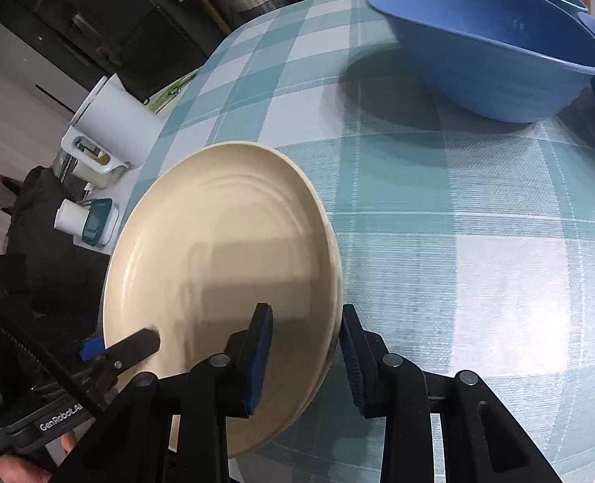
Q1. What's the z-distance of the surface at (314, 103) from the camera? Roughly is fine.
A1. Estimated at 8in.

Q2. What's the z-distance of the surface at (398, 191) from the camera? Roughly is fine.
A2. Estimated at 6in.

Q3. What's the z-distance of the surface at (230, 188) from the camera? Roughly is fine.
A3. Estimated at 6in.

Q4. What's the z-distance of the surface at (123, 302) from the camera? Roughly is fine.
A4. Estimated at 7in.

